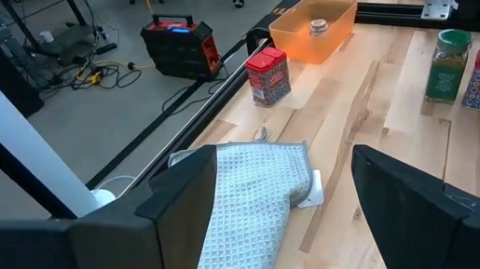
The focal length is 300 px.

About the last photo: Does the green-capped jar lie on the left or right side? right
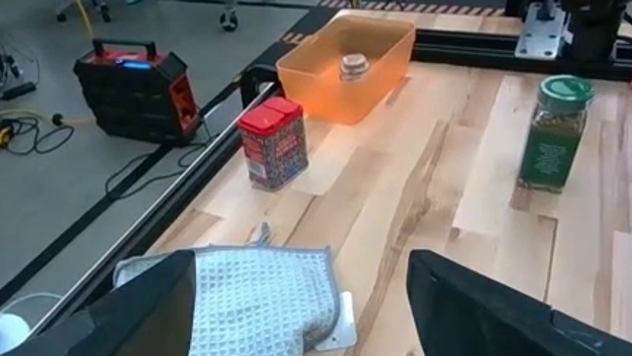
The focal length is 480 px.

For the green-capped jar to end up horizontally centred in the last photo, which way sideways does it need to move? left
